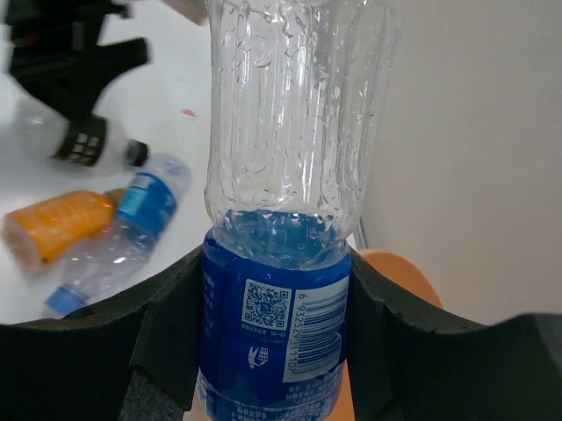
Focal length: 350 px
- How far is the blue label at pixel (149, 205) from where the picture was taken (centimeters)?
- 38.2 cm
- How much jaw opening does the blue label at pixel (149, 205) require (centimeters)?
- 5.7 cm
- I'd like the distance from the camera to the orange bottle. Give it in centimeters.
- 31.1 cm
